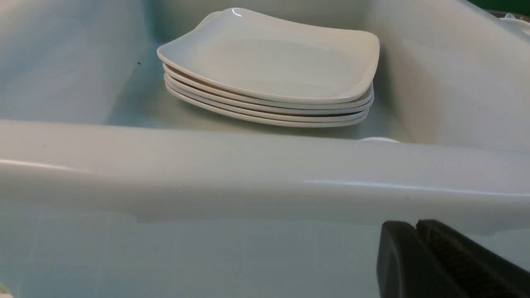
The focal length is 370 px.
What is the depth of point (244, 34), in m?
0.504
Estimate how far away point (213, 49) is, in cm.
45.4
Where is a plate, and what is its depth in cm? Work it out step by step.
Position in the image: (269, 58)
Edge pixels: (176, 39), (373, 76)
Size in pixels = sqrt((373 - 176)**2 + (76 - 39)**2) = 200 px
Actual size ~ 23.8 cm
Distance from the camera = focal length * actual size / size in pixels = 370 * 23.8 / 200 = 44.0 cm
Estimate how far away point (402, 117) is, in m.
0.455
